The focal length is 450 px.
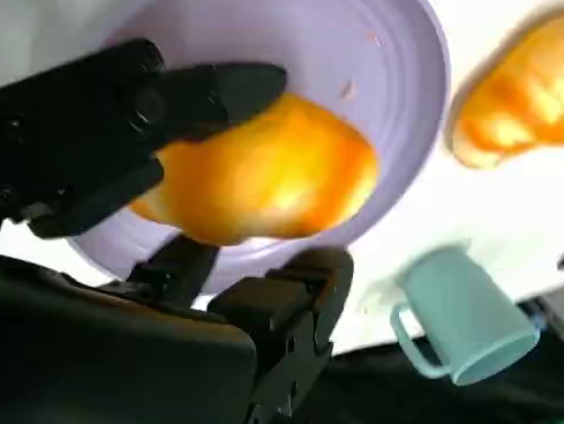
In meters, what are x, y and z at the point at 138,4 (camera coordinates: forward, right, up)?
(0.149, -0.047, 0.068)

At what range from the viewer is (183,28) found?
176 millimetres

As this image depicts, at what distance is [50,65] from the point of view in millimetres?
171

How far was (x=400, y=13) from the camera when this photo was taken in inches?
7.82

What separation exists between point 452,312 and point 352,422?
0.450 meters

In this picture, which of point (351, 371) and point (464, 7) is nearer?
point (464, 7)

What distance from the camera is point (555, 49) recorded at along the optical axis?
0.237 m

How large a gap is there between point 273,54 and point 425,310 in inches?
10.36

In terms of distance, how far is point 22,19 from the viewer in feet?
0.520

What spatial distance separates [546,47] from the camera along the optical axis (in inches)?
9.41

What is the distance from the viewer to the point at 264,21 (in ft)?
0.623

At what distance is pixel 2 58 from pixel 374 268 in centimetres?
29.4

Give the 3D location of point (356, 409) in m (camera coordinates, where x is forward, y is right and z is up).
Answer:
(0.740, 0.125, -0.330)

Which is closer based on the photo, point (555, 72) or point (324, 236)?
point (555, 72)

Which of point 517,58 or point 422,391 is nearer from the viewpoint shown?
point 517,58

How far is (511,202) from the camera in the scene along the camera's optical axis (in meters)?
0.381

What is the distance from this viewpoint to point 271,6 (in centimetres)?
18.5

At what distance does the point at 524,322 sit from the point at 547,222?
130 mm

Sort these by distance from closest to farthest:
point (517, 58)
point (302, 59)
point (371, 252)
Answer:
point (302, 59)
point (517, 58)
point (371, 252)

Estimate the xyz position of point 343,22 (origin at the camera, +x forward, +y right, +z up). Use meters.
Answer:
(0.202, 0.026, 0.083)

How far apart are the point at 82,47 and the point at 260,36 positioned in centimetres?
7.1

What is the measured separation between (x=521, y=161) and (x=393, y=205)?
134mm

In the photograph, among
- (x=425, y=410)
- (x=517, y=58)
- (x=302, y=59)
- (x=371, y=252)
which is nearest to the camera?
(x=302, y=59)
